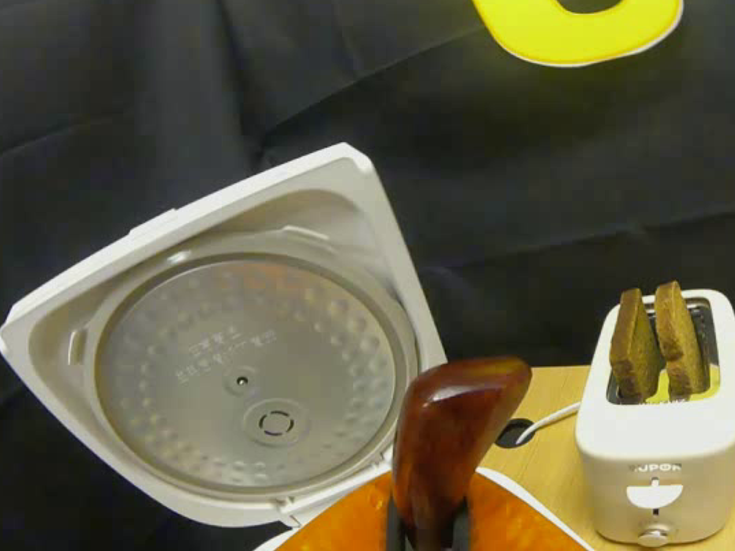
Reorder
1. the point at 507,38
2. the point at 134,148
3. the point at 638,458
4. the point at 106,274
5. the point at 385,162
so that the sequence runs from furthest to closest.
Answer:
the point at 134,148 → the point at 385,162 → the point at 507,38 → the point at 638,458 → the point at 106,274

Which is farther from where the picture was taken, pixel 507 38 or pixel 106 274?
pixel 507 38

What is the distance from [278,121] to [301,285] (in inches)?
25.81

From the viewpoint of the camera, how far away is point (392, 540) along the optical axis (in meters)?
0.093

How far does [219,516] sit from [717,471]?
1.084 ft

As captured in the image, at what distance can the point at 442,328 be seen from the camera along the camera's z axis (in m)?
0.778

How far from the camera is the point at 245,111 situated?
81.3 cm

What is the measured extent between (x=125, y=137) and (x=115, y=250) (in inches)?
31.92

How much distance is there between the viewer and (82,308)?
18.8 cm

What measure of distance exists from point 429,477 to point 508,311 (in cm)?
64.3

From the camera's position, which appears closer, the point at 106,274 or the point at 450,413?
the point at 450,413

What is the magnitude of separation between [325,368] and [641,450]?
20.4 centimetres

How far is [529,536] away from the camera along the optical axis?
89 millimetres

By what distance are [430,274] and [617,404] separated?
0.494 m

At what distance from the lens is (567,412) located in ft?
1.583

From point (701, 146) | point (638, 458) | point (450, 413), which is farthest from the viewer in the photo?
point (701, 146)

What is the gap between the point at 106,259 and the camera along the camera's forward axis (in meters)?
0.183

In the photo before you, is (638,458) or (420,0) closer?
(638,458)

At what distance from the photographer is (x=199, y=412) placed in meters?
0.232

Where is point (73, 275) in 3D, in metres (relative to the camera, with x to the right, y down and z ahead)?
(-0.146, -0.001, 0.182)

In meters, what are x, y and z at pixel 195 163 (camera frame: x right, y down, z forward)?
(-0.387, -0.279, 0.897)

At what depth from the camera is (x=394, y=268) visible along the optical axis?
0.234m

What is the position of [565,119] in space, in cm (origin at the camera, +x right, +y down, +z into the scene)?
(26.4, -24.5, 52.5)
